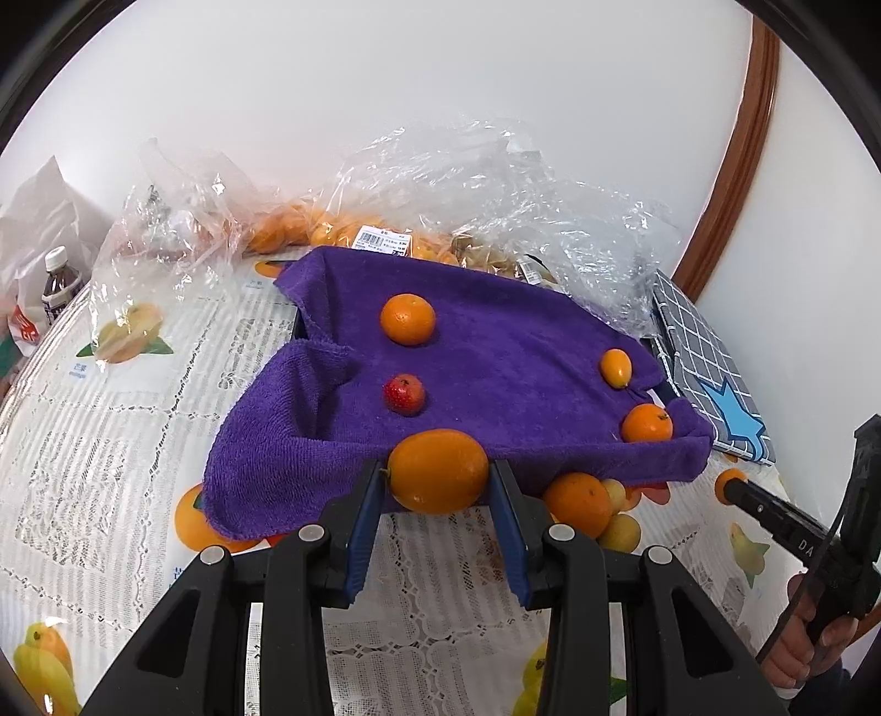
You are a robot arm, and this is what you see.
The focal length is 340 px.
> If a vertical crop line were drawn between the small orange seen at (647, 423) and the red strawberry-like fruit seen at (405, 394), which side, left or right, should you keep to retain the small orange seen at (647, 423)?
right
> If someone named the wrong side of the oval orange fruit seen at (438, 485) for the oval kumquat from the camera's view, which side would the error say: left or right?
left
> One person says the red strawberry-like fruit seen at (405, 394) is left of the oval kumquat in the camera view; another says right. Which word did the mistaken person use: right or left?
right
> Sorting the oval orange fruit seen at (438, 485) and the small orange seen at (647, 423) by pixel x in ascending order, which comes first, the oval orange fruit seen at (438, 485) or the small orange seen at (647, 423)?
the oval orange fruit
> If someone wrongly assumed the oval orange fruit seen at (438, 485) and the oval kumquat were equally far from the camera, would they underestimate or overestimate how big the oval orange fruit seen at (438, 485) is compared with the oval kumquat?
overestimate
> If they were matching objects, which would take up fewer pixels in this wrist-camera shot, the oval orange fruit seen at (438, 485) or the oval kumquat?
the oval kumquat
